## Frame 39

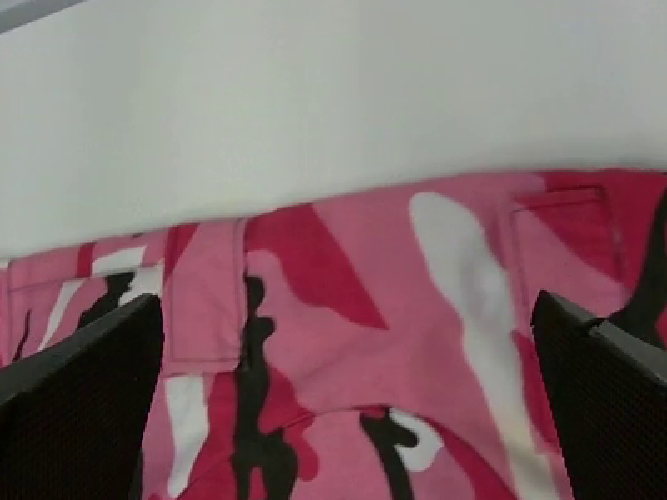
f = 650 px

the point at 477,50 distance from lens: 15.1 inches
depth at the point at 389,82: 15.9 inches
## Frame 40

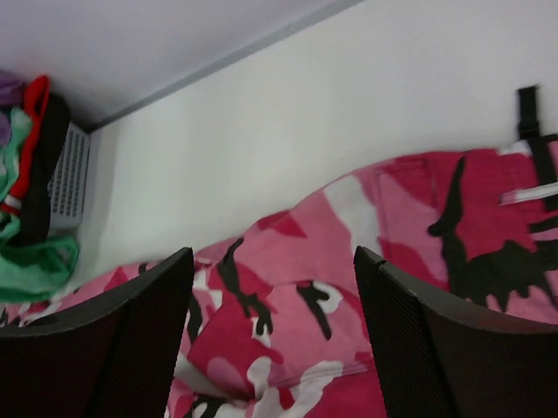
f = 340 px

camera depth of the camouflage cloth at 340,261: 13.6 inches
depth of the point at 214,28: 19.3 inches
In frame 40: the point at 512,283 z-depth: 10.7 inches
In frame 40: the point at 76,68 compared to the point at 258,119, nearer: The point at 258,119
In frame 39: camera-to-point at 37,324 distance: 19.1 inches
